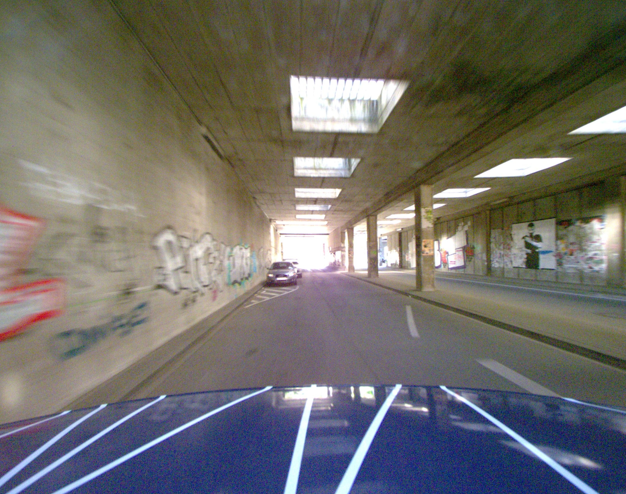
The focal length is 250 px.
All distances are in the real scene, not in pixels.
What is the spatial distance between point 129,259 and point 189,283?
6.64ft

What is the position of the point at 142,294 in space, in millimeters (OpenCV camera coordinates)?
(-2680, 752, 3909)

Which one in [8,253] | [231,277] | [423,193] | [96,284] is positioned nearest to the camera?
[8,253]

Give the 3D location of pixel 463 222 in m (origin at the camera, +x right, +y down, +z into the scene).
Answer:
(11.93, -1.89, 19.98)

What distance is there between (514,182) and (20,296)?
15.5 m

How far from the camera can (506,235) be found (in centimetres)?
1579

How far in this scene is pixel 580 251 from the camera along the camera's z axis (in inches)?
460

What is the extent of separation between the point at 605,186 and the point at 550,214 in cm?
245

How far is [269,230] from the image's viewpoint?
21.8 m

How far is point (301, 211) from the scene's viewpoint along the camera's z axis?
18.1m

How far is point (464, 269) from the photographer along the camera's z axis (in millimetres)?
19837

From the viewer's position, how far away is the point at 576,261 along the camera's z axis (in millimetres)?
11802

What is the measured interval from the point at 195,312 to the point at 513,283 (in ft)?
52.1

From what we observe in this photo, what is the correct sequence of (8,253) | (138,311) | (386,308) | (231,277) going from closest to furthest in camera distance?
1. (8,253)
2. (138,311)
3. (386,308)
4. (231,277)

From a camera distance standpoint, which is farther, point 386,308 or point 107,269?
point 386,308

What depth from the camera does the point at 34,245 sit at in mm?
2372

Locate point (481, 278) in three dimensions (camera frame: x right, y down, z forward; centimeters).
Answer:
(1101, 211, 1628)

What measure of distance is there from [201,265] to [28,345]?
4128mm

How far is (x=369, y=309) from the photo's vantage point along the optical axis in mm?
7724

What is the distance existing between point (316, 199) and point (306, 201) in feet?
1.93

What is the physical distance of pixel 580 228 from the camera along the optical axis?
11690 mm

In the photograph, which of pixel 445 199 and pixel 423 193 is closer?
pixel 423 193

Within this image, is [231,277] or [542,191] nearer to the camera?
[231,277]
